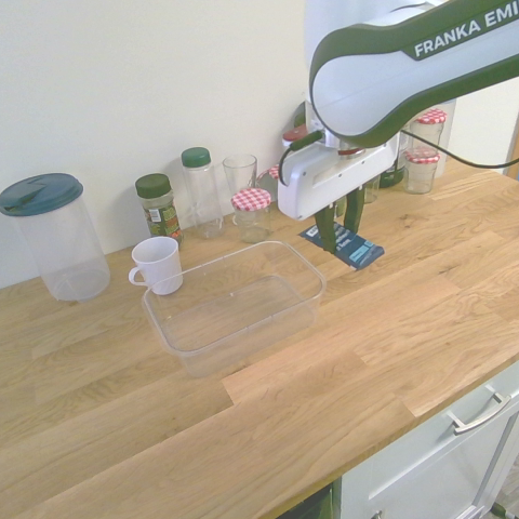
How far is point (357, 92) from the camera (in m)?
0.334
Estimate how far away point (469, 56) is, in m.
0.286
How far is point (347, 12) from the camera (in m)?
0.404
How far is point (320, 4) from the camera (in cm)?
41.1
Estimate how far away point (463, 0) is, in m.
0.275
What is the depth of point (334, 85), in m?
0.343
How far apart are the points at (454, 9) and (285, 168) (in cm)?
23.8
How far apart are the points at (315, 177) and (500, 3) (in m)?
0.267
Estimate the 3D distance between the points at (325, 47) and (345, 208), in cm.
28.7
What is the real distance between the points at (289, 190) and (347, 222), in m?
0.158
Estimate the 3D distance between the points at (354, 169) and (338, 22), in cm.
18.0
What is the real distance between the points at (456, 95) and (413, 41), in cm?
4.9
